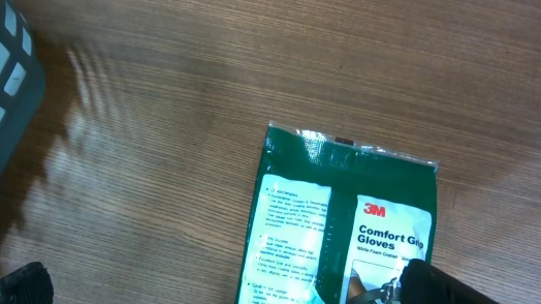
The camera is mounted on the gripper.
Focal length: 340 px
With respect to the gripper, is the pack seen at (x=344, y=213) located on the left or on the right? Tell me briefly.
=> Easy: right.
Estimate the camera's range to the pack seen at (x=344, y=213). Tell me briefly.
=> Depth: 24.3 cm.
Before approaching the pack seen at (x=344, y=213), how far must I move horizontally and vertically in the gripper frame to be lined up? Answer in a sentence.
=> The gripper should go 8.5 cm to the right and 6.8 cm down.
